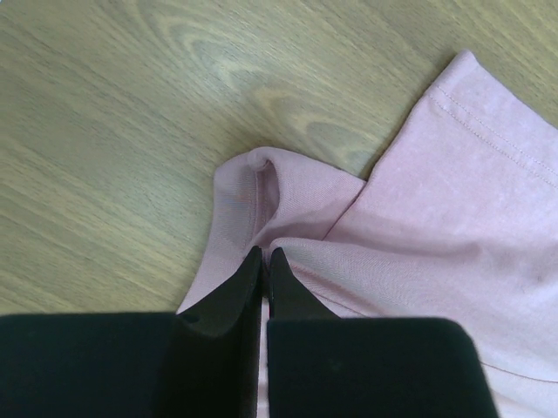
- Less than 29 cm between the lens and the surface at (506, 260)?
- yes
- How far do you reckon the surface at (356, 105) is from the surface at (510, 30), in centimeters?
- roughly 8.5 cm
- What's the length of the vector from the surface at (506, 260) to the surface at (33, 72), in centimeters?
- Somewhere around 27.1 cm.
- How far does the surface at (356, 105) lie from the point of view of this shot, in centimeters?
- Estimated at 17.3 cm.
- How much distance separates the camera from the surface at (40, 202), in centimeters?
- About 17.3 cm from the camera.
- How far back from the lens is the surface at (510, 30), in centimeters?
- Close to 16.9 cm.
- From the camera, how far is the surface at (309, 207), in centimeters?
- Roughly 18.0 cm.
